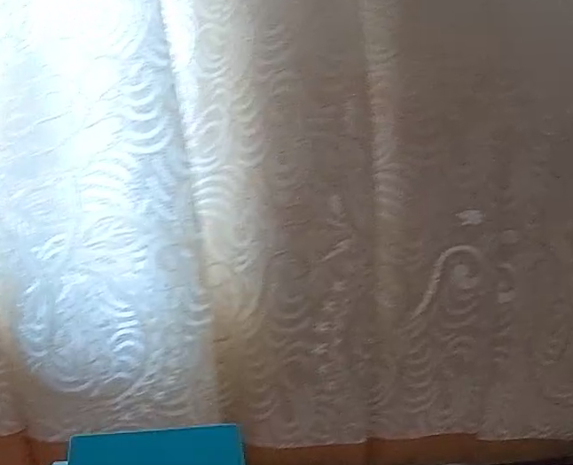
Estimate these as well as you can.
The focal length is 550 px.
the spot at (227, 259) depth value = 13.9 inches.
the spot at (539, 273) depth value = 15.1 inches.
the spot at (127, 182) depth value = 12.5 inches.
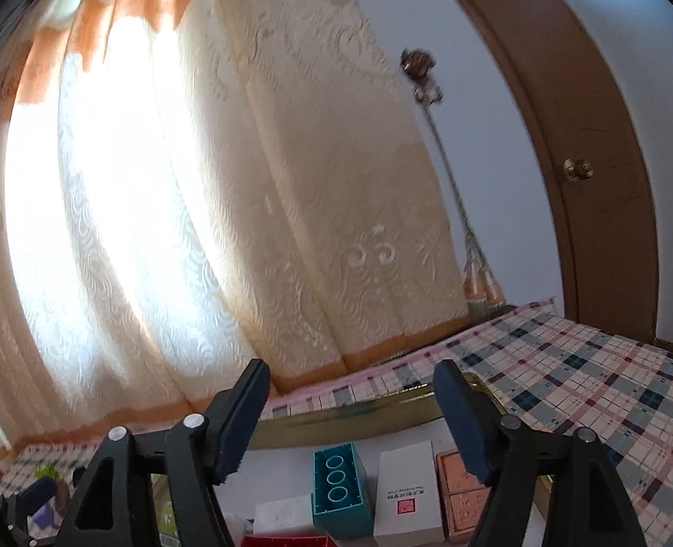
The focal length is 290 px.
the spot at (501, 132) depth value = 18.1 inches.
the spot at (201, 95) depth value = 11.9 inches.
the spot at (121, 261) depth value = 12.5 inches.
